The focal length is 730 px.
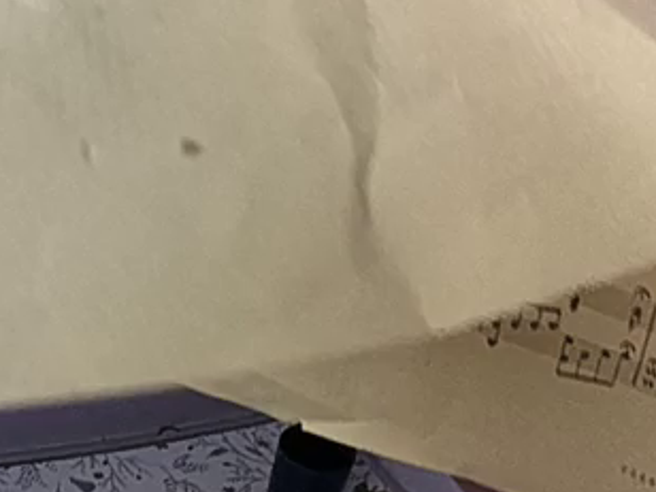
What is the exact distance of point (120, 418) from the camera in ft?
3.058

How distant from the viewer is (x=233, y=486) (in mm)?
836

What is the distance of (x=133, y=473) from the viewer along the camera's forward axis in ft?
2.657

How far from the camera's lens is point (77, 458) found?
803 millimetres
